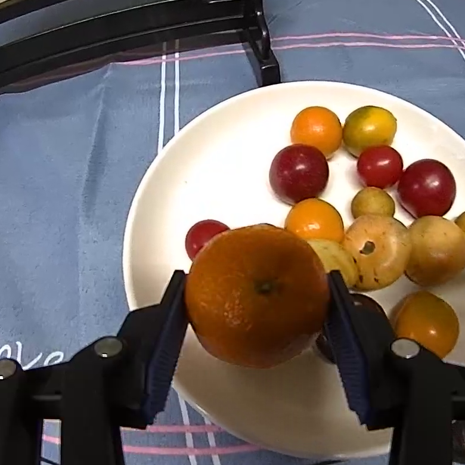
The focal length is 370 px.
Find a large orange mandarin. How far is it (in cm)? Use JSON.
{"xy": [256, 286], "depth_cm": 9.6}
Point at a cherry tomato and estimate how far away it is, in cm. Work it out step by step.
Position in the image: (379, 165)
Endpoints: (380, 146), (380, 188)
Apparent span = 188 - 146 = 42 px
True span ~ 2.7 cm
Depth = focal length * true span / apparent span = 370 * 2.7 / 42 = 23.8 cm
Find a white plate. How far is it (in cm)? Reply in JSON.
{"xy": [290, 407], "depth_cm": 16.9}
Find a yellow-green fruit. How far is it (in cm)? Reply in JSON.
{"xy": [369, 127], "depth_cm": 24.4}
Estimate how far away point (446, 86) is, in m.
0.304
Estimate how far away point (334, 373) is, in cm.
18.4
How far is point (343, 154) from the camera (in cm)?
26.9
